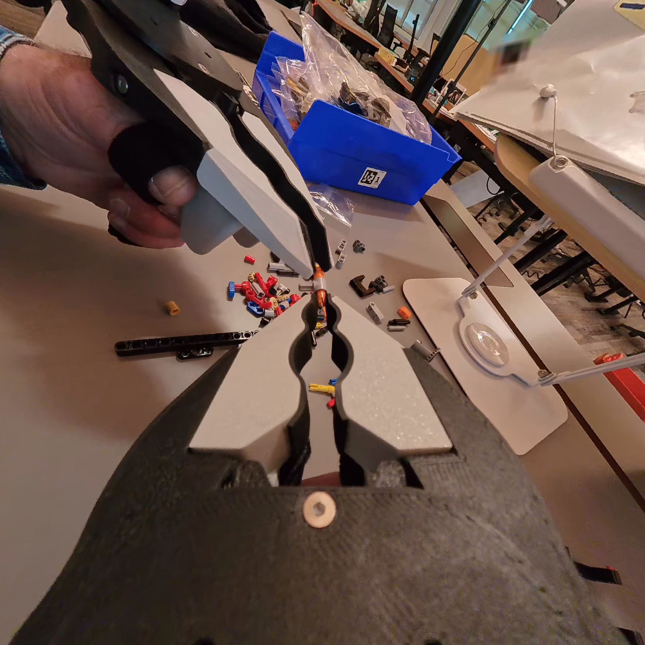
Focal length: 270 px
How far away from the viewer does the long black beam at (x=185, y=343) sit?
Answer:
0.188 metres
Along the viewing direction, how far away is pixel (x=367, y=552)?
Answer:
0.044 metres
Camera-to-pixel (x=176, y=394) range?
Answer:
0.176 metres
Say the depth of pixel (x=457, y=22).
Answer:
0.773 metres
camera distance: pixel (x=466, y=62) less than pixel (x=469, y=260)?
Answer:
No
